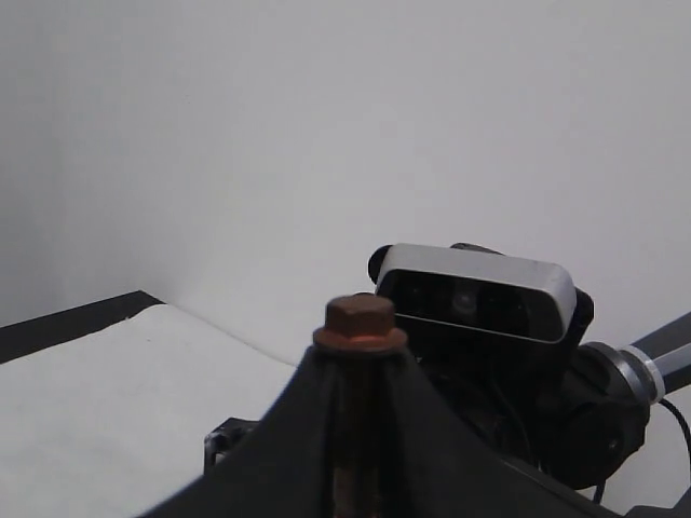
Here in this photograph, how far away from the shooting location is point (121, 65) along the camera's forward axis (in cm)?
82.0

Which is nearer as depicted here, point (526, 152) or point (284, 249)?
point (526, 152)

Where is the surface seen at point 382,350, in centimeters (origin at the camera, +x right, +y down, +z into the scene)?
(0.7, 2.1, 9.8)

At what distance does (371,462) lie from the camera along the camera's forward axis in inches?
3.87

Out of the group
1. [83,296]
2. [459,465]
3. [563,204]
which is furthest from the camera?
[83,296]

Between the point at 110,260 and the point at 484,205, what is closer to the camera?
the point at 484,205

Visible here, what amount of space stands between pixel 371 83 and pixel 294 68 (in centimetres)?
11.3

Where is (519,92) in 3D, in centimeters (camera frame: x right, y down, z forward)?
(20.6, -17.1, 63.6)

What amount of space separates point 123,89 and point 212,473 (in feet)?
2.831

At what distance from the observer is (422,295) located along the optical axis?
208mm

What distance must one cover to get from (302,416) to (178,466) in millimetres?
523

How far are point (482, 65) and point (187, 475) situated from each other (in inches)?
21.98

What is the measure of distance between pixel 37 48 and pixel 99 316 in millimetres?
453

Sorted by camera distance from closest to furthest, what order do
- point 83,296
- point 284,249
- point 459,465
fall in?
point 459,465 < point 284,249 < point 83,296

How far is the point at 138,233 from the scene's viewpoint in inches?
34.31

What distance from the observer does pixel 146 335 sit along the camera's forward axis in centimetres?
76.4

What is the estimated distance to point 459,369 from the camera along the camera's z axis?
0.232 metres

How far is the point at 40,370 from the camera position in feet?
1.968

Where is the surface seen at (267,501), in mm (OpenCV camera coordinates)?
(-9, 31, 63)

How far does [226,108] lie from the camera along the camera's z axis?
30.54 inches

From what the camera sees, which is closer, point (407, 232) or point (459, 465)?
point (459, 465)

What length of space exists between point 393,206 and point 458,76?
18.4 cm

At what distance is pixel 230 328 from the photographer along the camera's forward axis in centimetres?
84.7
